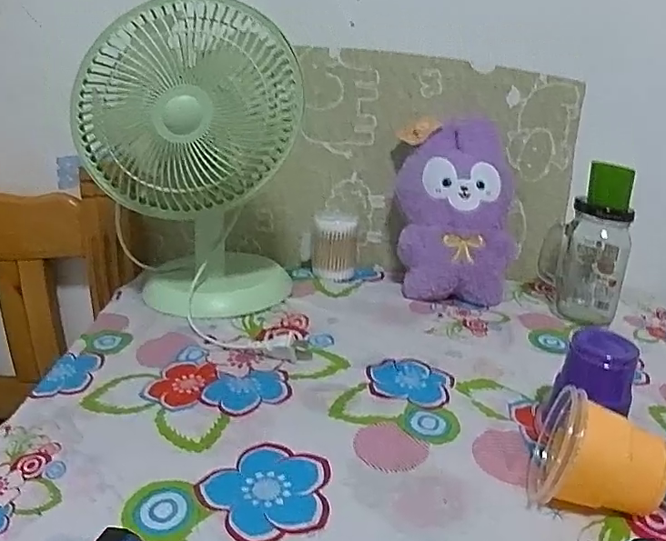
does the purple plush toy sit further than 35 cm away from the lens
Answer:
yes
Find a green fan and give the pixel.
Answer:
(189,148)
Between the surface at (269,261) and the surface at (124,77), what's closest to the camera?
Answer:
the surface at (124,77)
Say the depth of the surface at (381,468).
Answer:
about 35.4 cm
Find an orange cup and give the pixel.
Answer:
(608,466)
